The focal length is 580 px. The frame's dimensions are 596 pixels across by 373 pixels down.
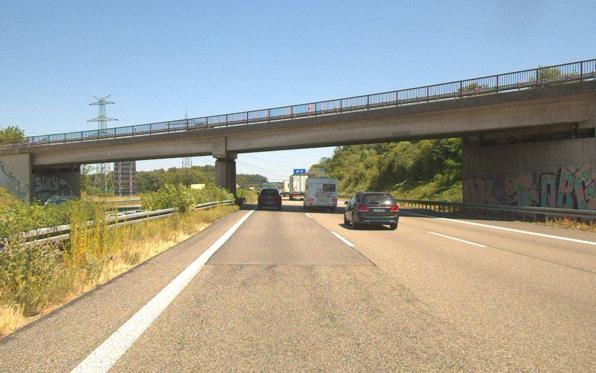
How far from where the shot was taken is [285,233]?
20984 millimetres

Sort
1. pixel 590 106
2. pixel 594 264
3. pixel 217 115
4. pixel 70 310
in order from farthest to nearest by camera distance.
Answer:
pixel 217 115 → pixel 590 106 → pixel 594 264 → pixel 70 310

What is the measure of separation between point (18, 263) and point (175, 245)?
837cm

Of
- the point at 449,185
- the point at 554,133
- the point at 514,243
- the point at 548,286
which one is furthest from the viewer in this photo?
the point at 449,185

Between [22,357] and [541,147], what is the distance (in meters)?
35.2

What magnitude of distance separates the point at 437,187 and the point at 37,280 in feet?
190

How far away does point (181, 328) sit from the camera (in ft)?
21.0

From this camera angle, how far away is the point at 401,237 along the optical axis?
19.5 m

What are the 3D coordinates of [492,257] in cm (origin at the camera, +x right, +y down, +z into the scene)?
(458, 158, 1363)

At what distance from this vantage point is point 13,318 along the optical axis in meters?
6.39

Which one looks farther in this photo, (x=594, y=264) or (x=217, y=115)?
(x=217, y=115)

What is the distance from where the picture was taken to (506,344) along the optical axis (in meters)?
5.85

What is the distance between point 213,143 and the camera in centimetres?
4962

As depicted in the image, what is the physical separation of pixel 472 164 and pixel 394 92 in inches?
541

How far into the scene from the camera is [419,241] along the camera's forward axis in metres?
17.8

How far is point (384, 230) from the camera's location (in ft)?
73.8

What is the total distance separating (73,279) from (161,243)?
7.03 meters

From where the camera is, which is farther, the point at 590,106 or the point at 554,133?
the point at 554,133

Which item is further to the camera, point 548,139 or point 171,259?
point 548,139

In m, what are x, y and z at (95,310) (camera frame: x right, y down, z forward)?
(-2.54, 1.49, 7.18)

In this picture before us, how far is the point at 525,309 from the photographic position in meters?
7.59

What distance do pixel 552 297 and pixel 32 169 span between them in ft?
201

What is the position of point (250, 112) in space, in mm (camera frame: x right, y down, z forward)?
(-3831, -5617, 46219)
